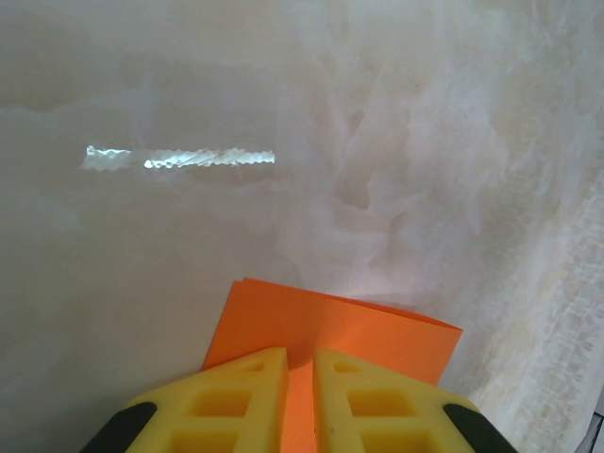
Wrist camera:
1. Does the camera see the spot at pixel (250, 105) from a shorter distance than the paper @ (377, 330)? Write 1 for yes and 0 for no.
1
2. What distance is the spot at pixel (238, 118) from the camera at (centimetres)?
6.9
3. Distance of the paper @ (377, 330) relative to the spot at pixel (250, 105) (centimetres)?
7.9
